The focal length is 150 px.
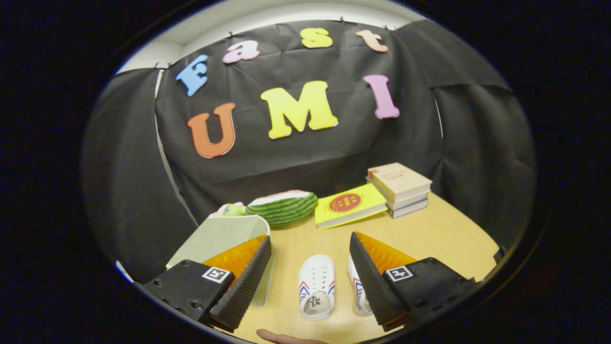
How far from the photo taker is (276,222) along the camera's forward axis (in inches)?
20.99

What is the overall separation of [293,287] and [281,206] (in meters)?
0.32

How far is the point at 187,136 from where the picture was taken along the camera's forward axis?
0.68 metres

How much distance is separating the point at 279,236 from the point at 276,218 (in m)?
0.08

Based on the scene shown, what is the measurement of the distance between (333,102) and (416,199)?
64.0 cm

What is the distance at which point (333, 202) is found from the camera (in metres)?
0.61

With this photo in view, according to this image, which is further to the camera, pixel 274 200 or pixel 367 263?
pixel 274 200

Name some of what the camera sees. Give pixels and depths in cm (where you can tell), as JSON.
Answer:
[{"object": "tabletop", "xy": [429, 234], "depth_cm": 33.4}, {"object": "pale green storage box", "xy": [225, 234]}]

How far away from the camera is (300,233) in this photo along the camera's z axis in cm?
52.2

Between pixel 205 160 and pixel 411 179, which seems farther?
pixel 205 160

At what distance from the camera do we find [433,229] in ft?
1.14

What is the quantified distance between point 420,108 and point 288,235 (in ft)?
3.61

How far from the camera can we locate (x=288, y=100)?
0.69 meters

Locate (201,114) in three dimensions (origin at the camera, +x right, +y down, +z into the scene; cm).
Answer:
(-62.3, -38.9, 65.5)

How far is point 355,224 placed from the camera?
0.52 metres

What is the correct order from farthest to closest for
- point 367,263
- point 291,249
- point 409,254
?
point 291,249 → point 409,254 → point 367,263

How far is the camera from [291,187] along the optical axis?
2.668 feet

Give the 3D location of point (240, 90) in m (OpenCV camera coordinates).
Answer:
(-0.373, -0.512, 0.645)
